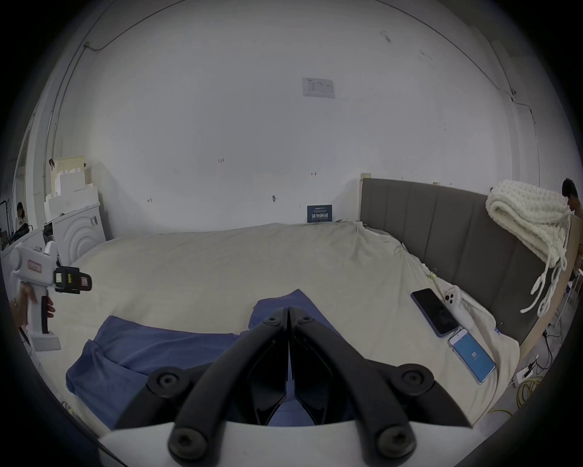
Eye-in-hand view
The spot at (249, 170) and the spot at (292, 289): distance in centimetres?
84.8 cm

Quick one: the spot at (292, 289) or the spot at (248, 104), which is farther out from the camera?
The spot at (248, 104)

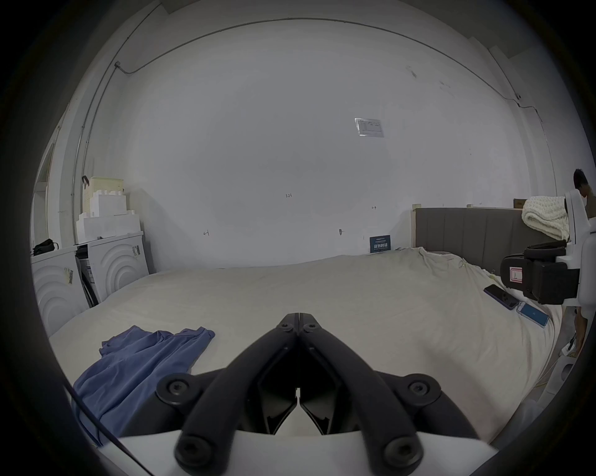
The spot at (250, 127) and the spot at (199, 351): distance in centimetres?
133.6 cm

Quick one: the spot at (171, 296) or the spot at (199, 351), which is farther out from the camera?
The spot at (171, 296)

